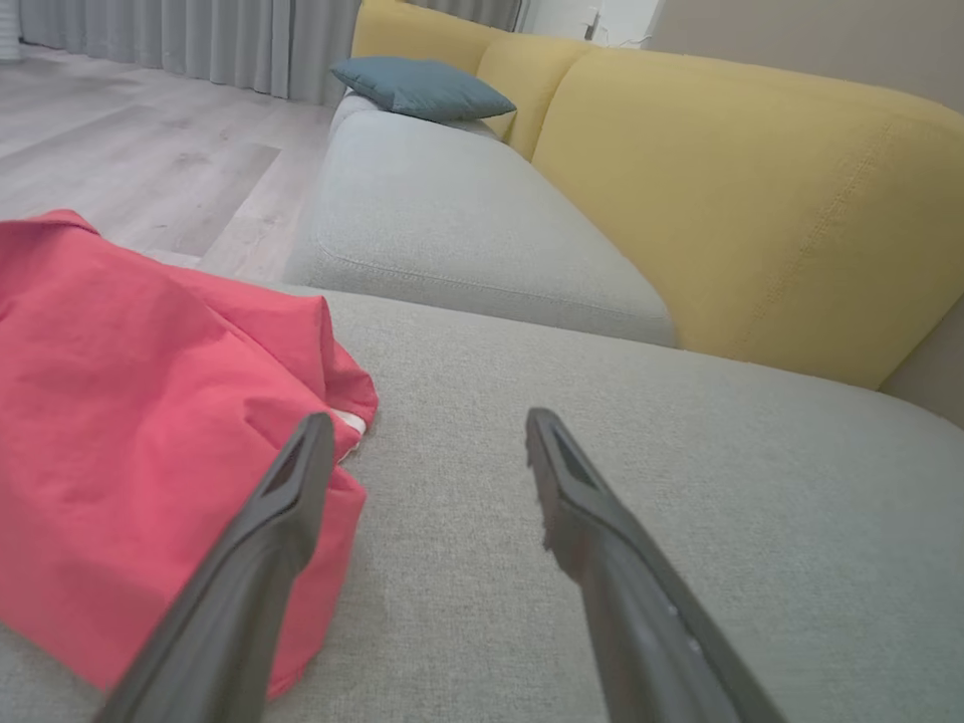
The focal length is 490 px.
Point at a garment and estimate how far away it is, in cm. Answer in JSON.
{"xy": [107, 375], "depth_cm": 19.4}
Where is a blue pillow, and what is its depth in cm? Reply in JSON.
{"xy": [420, 88], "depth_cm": 150.5}
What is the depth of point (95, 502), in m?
0.170
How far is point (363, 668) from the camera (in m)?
0.194
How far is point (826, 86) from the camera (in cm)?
63.1
